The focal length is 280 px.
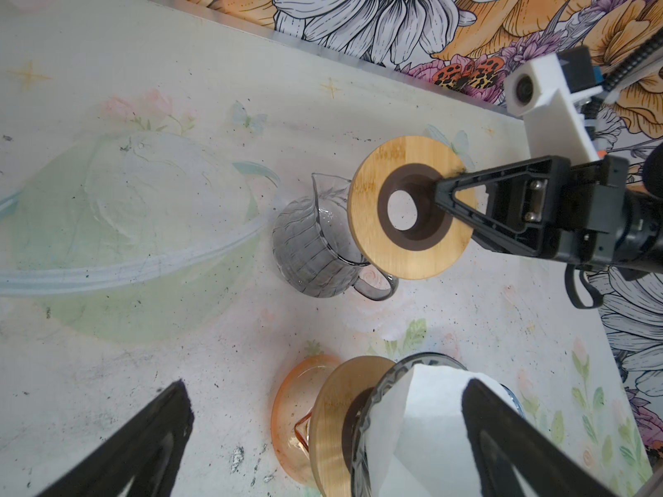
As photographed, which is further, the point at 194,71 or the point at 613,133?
the point at 613,133

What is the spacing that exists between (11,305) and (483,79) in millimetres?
767

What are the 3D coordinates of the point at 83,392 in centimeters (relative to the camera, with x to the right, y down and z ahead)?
(-19.0, 10.4, 21.6)

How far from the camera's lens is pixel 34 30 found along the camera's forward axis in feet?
0.840

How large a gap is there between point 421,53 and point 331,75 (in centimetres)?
19.7

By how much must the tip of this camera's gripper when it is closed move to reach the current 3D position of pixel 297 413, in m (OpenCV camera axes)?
(-0.031, 0.102, 0.182)

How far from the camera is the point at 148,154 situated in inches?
10.88

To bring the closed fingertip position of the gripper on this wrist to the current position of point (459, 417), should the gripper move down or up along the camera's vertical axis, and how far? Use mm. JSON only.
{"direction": "down", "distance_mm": 35}

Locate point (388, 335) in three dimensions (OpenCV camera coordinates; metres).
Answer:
(0.071, 0.100, 0.351)

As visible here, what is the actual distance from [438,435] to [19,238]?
32.6 centimetres

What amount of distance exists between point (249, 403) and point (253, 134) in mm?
275

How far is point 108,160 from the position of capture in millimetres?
259

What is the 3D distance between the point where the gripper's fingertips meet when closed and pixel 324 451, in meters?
0.120

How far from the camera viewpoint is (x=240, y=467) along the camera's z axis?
25.1 centimetres

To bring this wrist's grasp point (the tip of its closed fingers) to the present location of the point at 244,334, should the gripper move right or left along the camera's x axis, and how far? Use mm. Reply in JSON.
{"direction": "left", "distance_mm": 84}

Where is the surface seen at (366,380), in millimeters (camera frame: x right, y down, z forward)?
(26, 93, 214)

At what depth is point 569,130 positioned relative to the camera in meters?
0.202

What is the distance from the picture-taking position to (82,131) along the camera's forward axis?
0.837 feet

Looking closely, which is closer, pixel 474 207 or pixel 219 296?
pixel 474 207

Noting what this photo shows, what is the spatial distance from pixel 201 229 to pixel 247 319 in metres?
0.097

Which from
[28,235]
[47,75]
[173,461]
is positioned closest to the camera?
[173,461]

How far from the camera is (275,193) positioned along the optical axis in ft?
1.078

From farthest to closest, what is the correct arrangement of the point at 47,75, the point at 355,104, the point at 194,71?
the point at 355,104
the point at 194,71
the point at 47,75

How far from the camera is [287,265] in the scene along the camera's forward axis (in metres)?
0.285

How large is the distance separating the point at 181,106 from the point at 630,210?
1.339 feet

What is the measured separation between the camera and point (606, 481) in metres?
0.474

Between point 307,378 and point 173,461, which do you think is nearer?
point 173,461
